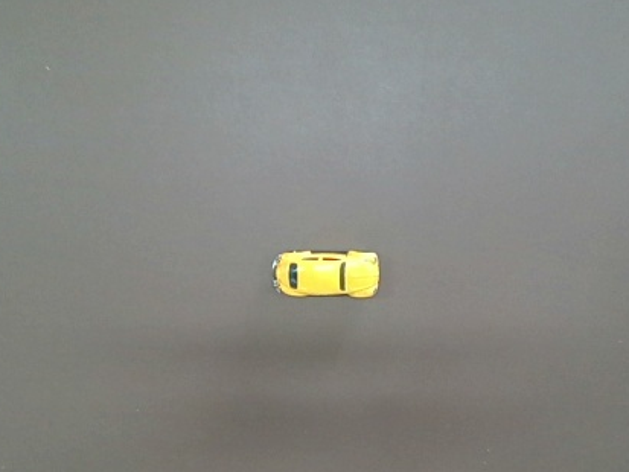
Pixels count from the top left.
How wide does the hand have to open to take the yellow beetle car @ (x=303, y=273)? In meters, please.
0.045 meters
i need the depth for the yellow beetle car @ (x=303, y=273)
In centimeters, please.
59.7 centimeters
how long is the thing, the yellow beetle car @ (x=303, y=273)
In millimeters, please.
108 millimeters
